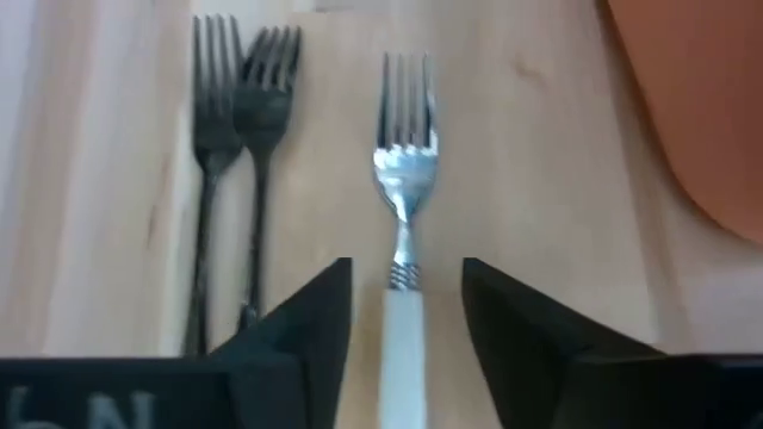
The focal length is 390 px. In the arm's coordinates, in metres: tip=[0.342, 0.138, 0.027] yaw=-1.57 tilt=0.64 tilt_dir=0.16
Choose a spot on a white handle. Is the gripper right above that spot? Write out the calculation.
White handle: at (403, 352)
Going straight down, the gripper lands at: (417, 287)
Gap right in the image ~ -0.005 m
Gap up in the image ~ -0.021 m
Image right, in the arm's axes = (cos(yaw), sin(yaw)) = (cos(-1.57), sin(-1.57)) = (0.001, -1.000)
Image up, in the arm's axes = (-sin(yaw), cos(yaw)) = (1.000, 0.001)
Move = gap right * image right + gap up * image up = -0.005 * (0.001, -1.000) + (-0.021) * (1.000, 0.001) = (-0.021, 0.005) m
Target = tip + move = (0.342, 0.138) + (-0.021, 0.005) = (0.321, 0.143) m
Distance to move = sqrt((-0.021)**2 + 0.005**2) = 0.022 m
Lined up (within 0.02 m)? 0.022 >= 0.02, so no
